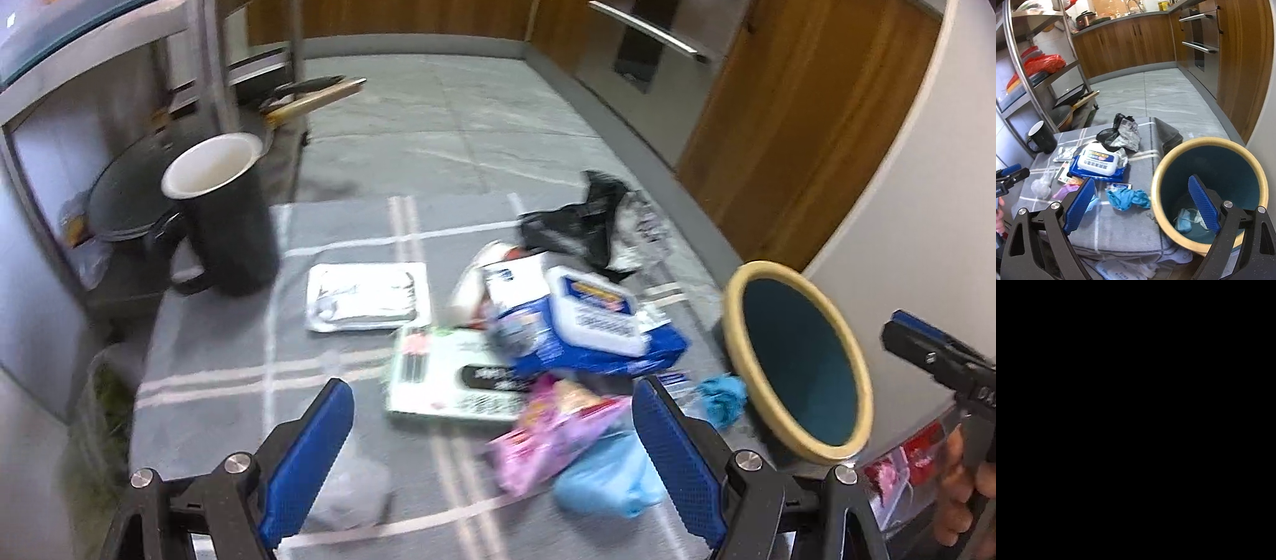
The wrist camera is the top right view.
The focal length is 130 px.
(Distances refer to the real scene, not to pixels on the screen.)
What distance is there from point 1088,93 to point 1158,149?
65.6 centimetres

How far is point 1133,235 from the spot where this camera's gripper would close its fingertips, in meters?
0.17

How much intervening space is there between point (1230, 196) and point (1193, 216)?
153mm

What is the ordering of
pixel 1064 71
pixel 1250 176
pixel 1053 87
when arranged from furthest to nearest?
1. pixel 1053 87
2. pixel 1064 71
3. pixel 1250 176

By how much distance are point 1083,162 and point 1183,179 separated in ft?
0.90

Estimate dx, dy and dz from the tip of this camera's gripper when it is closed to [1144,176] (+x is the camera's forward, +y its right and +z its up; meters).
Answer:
(0.170, 0.013, -0.045)

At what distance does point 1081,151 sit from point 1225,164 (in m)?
0.38

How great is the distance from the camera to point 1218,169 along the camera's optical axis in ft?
1.00

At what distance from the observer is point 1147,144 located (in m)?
0.36

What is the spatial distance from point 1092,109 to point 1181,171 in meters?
0.99

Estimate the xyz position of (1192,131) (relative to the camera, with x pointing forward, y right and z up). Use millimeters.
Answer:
(673, 307, 48)

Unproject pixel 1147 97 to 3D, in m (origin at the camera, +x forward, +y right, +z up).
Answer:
(1.033, 0.087, 0.342)

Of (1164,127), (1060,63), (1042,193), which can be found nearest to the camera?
(1042,193)

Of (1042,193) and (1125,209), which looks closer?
(1125,209)

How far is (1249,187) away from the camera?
8.38 inches

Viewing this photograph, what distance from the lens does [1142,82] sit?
128.2cm

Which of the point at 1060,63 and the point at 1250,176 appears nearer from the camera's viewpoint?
the point at 1250,176

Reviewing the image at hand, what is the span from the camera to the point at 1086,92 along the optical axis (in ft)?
3.09

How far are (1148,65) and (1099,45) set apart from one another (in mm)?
670

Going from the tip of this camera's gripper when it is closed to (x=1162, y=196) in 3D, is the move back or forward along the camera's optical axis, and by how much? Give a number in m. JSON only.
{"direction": "forward", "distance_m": 0.129}

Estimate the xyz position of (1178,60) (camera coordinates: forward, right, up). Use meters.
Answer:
(1.307, 0.490, 0.939)

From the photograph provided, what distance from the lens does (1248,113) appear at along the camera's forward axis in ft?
1.20

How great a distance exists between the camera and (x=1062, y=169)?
35.0cm

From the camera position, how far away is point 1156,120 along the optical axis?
45.2cm

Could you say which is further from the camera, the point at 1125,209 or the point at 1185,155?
the point at 1185,155

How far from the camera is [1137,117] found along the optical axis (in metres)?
0.87

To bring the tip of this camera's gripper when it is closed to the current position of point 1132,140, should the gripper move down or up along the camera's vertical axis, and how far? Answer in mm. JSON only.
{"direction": "up", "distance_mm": 37}
